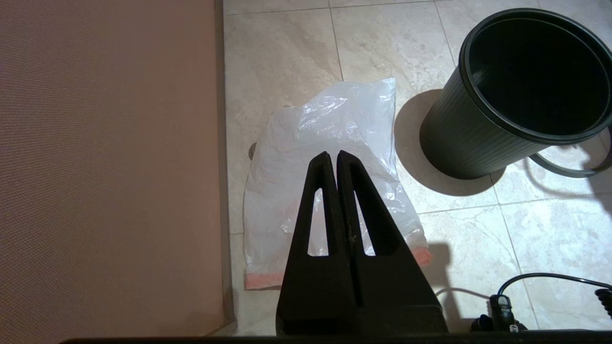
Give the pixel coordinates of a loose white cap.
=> There isn't a loose white cap in this view.
